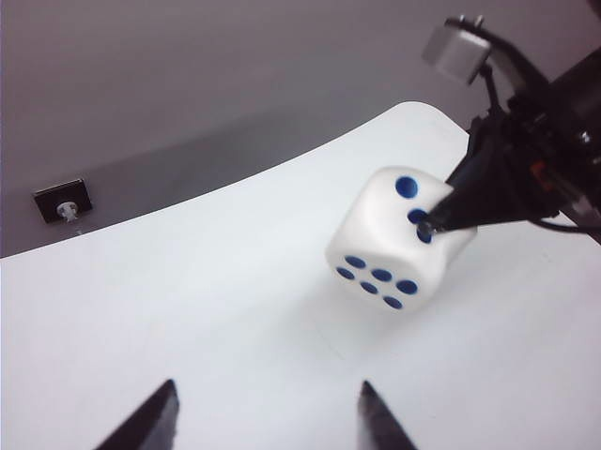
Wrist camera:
Question: From the jaws, how far left or right is the dice @ (390, 247)?
Answer: It comes to 60 mm to the right.

Question: Tell me the along-axis distance from the gripper's tips to the dice @ (390, 247).
Answer: The dice @ (390, 247) is 167 mm ahead.

